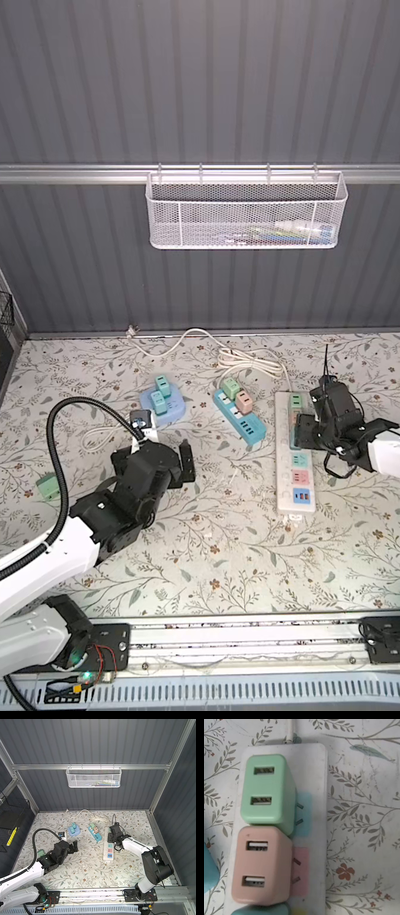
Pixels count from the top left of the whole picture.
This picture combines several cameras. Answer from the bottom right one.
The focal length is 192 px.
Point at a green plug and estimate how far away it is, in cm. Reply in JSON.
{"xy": [265, 790], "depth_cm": 11.1}
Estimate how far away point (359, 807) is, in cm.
17.8
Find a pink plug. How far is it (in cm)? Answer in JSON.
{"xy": [261, 864], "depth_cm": 10.3}
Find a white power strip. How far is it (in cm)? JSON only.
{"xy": [319, 844], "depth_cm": 14.7}
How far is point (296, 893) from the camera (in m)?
0.142
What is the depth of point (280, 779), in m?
0.111
